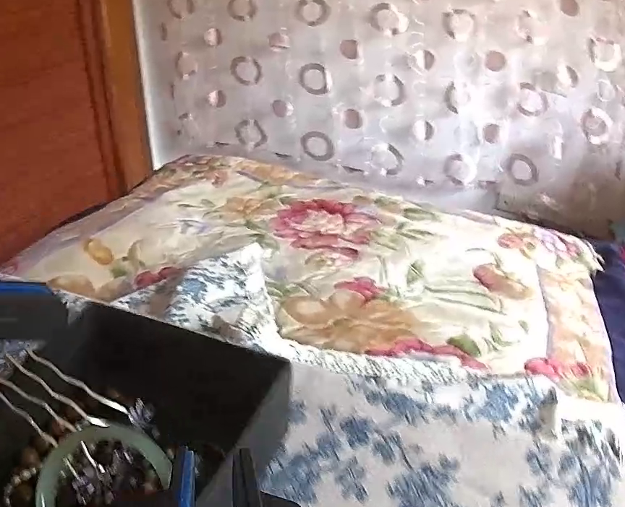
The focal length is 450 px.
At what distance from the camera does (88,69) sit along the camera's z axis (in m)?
1.118

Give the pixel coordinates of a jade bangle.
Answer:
(69,487)

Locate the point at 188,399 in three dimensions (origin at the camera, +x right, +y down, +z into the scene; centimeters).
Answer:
(-6.6, 7.8, 22.2)

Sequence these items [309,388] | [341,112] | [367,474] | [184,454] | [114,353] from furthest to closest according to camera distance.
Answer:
1. [341,112]
2. [309,388]
3. [114,353]
4. [367,474]
5. [184,454]

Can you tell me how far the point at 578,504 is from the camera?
19.2cm

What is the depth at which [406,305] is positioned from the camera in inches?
33.35

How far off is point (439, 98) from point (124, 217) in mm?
1430

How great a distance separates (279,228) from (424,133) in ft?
3.639

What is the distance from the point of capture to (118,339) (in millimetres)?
230

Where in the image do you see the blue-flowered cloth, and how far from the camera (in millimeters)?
[431,480], 207 millimeters

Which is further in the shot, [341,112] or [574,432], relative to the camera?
[341,112]

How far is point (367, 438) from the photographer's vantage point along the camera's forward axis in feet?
0.755

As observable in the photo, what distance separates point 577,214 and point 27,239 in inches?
83.80

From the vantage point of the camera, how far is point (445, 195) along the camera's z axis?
2013mm

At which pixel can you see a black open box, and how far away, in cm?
(215, 365), 21.1 cm

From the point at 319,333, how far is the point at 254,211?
1.816 feet

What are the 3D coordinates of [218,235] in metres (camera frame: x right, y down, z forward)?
(-0.226, -0.045, 1.069)

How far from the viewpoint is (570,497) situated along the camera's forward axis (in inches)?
7.73

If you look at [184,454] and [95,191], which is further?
[95,191]

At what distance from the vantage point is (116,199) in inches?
47.53
